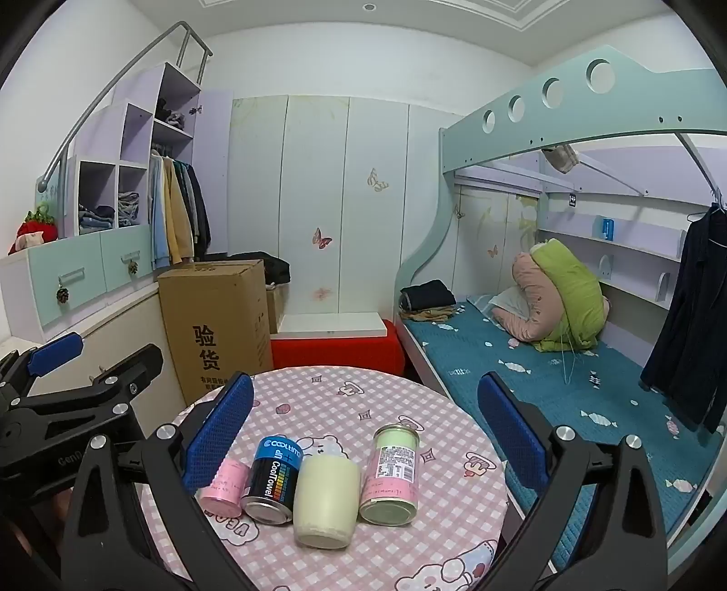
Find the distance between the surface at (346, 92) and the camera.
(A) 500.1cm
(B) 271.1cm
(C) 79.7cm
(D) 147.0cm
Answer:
D
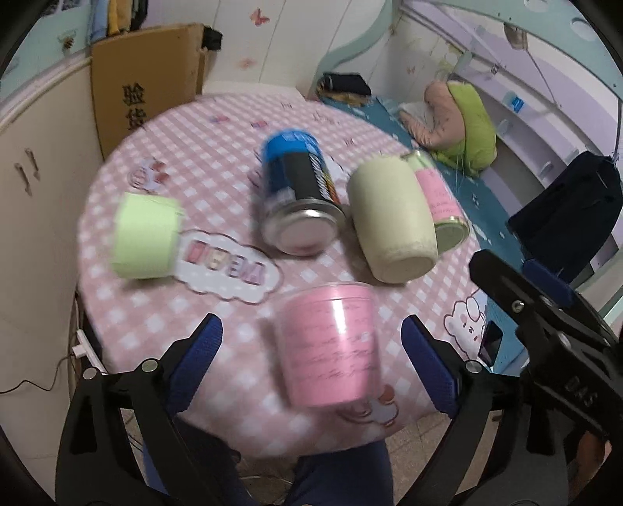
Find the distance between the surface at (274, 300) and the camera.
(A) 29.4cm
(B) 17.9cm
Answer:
B
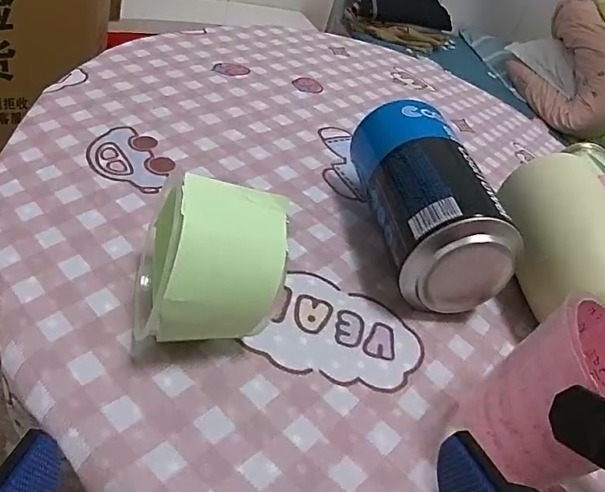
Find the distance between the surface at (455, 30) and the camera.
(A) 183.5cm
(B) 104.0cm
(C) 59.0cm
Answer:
A
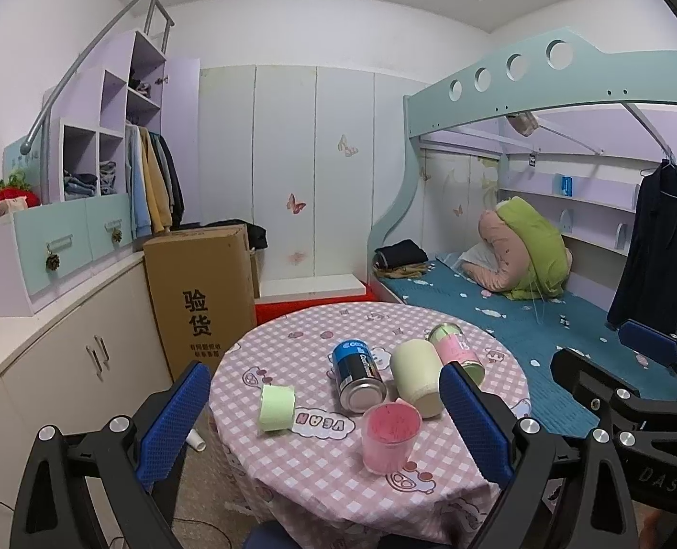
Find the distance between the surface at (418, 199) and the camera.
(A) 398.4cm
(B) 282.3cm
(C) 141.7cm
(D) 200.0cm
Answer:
D
